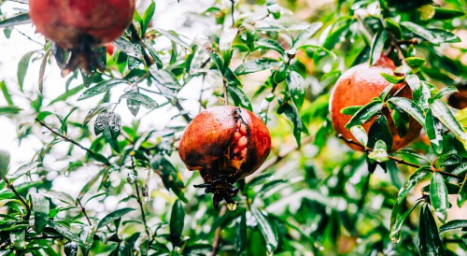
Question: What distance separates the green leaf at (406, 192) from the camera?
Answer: Close to 565 mm.

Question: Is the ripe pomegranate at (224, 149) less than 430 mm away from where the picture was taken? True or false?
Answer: false

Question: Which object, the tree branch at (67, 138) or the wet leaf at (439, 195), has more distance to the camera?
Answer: The tree branch is deeper.

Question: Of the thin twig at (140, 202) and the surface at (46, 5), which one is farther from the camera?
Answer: I think the thin twig at (140, 202).

